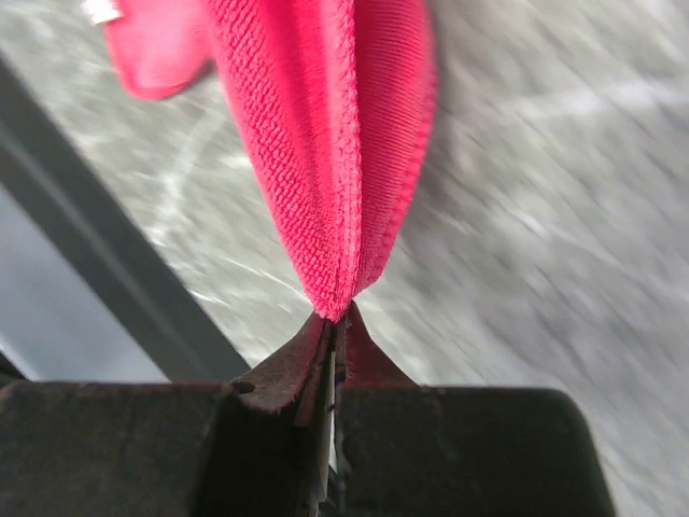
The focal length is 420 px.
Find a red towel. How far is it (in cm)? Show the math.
Location: (328, 80)
Opposite edges: (253, 165), (433, 102)
Size in pixels = √((433 - 253)² + (165 - 102)²) = 191 px
Physical size ≈ 5.4 cm
Depth = focal length · physical size / size in pixels = 420 · 5.4 / 191 = 11.9 cm
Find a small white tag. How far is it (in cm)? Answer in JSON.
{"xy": [99, 15], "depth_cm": 18.8}
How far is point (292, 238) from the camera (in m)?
0.12
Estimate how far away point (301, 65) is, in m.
0.11
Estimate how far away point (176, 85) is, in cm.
18.7
